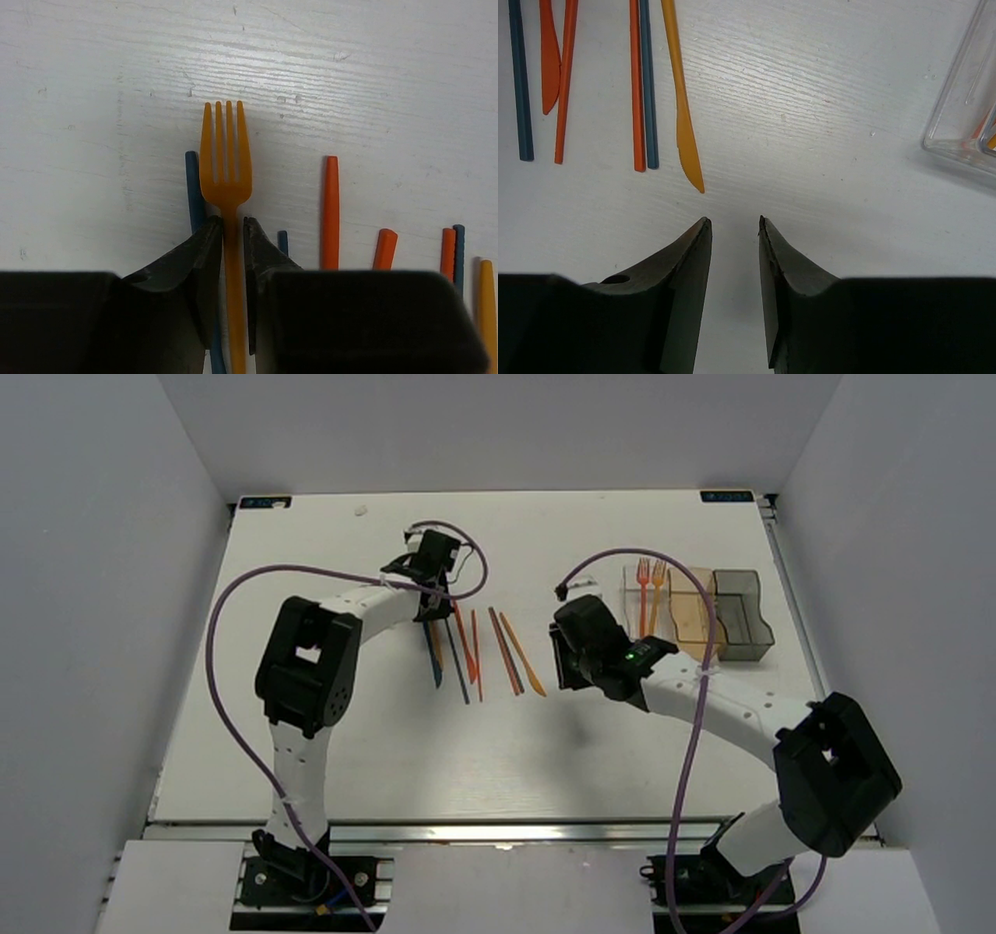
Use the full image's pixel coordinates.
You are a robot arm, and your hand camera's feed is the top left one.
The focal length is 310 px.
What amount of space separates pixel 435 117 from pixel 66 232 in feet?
0.62

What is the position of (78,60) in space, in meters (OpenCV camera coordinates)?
(-0.074, -0.058, 0.136)

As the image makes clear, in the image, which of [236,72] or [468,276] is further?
[468,276]

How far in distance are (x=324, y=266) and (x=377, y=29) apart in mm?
113

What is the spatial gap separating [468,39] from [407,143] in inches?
1.98

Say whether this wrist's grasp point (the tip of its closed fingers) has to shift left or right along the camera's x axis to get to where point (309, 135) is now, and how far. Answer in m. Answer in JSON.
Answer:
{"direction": "right", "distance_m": 0.036}

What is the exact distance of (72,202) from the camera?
15.1cm

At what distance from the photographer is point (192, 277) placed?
76 mm

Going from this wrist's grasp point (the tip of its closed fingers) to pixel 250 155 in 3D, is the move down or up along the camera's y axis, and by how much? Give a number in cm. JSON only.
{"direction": "up", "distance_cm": 3.2}

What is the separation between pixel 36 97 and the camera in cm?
14.0

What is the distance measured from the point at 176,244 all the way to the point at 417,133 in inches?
5.05

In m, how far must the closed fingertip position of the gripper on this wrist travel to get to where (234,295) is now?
0.04

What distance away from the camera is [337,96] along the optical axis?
0.14m

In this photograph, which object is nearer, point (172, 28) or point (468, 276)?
point (172, 28)

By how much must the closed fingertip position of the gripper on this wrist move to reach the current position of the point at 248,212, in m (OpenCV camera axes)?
(0.008, -0.006, 0.001)

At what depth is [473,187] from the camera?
0.485ft

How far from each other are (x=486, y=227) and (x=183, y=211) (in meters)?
0.15

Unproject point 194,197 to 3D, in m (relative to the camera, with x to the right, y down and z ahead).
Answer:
(-0.023, 0.004, 0.148)

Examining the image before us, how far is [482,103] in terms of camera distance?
13.9 cm

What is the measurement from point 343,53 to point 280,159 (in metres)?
0.05

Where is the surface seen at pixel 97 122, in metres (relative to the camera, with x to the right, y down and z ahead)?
(-0.068, -0.031, 0.142)

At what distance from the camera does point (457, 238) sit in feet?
0.50

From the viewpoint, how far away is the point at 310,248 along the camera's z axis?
6.09 inches

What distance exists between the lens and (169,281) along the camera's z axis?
7.2 cm
